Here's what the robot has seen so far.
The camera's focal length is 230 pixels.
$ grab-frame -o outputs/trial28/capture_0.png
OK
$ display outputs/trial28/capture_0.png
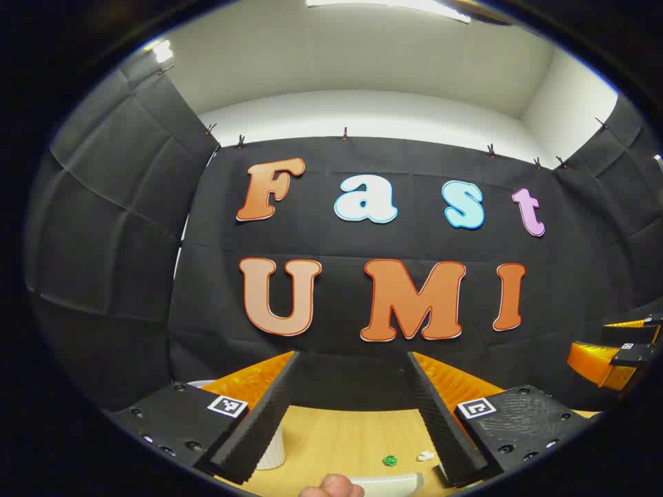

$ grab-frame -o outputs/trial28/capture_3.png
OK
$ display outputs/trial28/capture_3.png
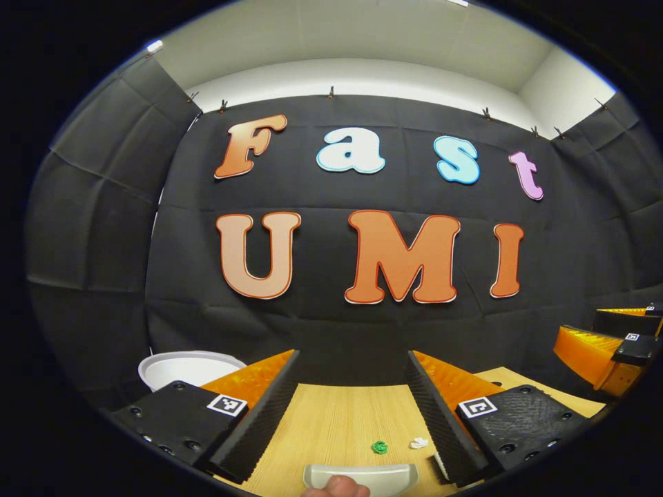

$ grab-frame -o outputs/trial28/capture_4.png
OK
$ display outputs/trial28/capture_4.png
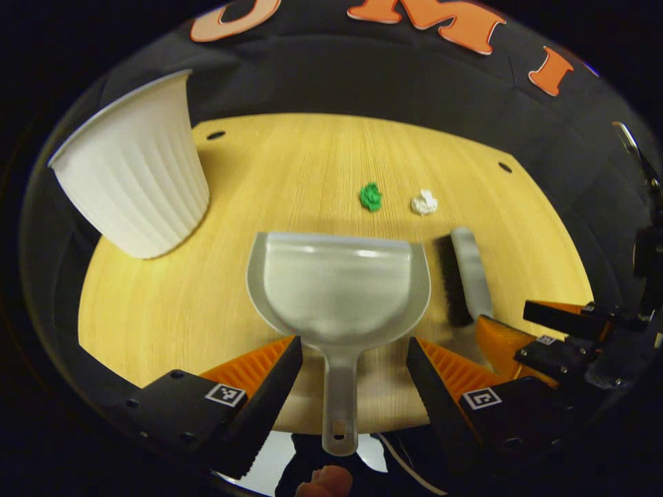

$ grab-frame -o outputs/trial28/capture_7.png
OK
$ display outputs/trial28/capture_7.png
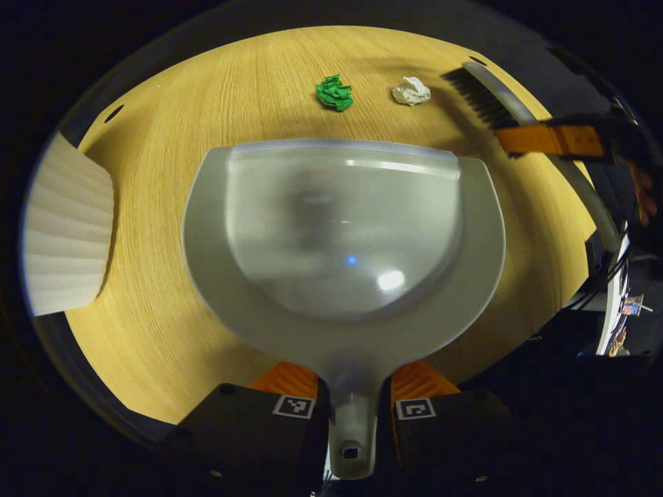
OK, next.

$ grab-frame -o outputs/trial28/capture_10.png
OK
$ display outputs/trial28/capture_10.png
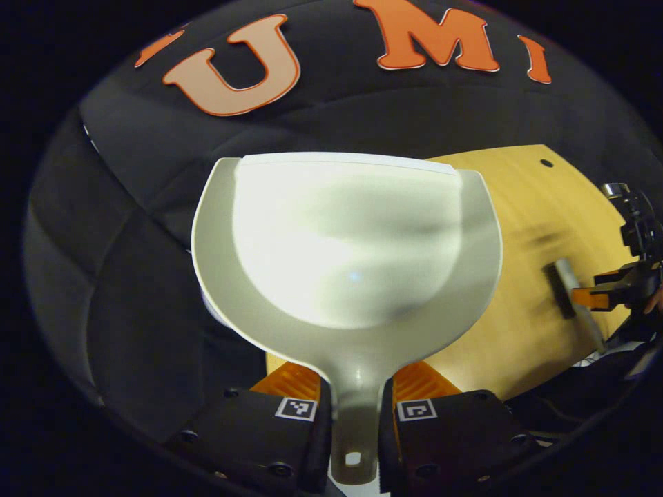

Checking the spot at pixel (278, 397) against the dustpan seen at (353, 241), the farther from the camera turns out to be the dustpan seen at (353, 241).
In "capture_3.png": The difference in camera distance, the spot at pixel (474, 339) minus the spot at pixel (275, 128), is -22.3 centimeters.
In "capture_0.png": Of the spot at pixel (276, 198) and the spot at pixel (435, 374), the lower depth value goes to the spot at pixel (435, 374).
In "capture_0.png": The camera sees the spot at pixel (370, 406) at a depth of 55.9 centimeters.
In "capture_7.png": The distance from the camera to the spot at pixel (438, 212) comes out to 14.5 centimeters.
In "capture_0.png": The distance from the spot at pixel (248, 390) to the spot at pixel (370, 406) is 72.8 centimeters.
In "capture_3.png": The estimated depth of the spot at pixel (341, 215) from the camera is 64.0 centimeters.
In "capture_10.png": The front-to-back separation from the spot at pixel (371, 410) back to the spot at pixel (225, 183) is 6.0 centimeters.
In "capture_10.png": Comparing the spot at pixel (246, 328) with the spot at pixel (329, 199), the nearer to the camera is the spot at pixel (246, 328).
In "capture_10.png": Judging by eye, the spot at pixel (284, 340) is 10.8 centimeters from the camera.
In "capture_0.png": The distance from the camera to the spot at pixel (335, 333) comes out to 64.0 centimeters.
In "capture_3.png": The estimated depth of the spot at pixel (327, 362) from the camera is 59.6 centimeters.
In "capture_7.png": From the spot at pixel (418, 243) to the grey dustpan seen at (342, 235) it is 5.3 centimeters.
